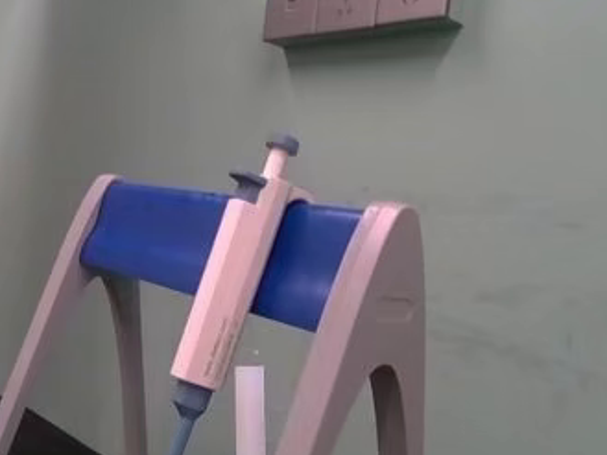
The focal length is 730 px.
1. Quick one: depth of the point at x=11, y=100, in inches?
Depth: 58.1 inches.
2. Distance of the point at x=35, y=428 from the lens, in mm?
741 millimeters or so.
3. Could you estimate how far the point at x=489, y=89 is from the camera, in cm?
Close to 77.1 centimeters.
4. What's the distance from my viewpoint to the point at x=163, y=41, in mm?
It's 1142 millimeters away.
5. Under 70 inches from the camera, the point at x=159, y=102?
yes
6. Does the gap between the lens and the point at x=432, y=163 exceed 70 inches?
no
